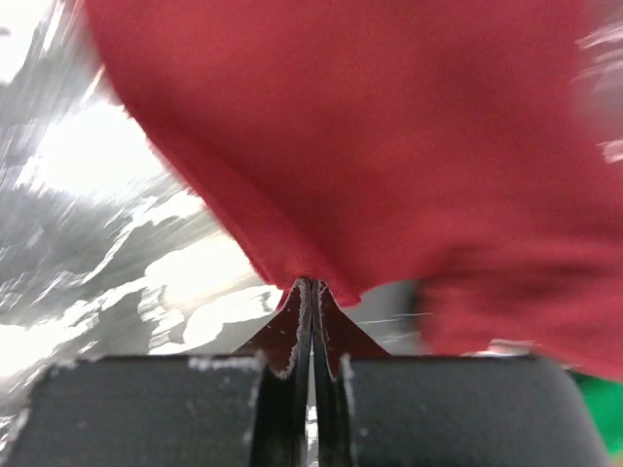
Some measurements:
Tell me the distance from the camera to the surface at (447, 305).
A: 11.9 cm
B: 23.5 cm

B: 23.5 cm

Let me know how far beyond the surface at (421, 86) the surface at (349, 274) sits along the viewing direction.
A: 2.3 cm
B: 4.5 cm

B: 4.5 cm

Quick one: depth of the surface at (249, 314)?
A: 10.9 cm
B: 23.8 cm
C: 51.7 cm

B: 23.8 cm

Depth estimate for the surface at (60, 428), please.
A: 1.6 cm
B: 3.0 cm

B: 3.0 cm

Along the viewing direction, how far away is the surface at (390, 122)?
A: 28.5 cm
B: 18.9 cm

B: 18.9 cm

